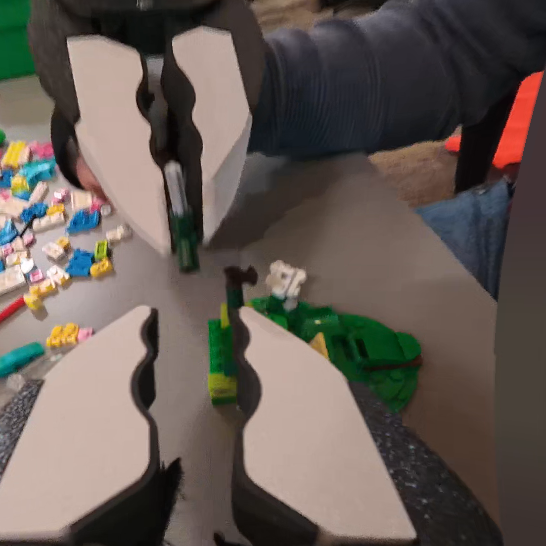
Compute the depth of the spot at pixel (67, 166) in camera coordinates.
The spot at pixel (67, 166) sits about 6.8 inches away.
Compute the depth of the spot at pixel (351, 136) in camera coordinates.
The spot at pixel (351, 136) sits about 13.1 inches away.
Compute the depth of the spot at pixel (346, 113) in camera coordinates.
The spot at pixel (346, 113) sits about 12.6 inches away.
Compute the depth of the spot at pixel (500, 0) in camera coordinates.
The spot at pixel (500, 0) sits about 12.5 inches away.
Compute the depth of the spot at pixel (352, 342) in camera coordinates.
The spot at pixel (352, 342) sits about 7.5 inches away.
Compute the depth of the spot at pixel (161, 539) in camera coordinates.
The spot at pixel (161, 539) sits about 5.4 inches away.
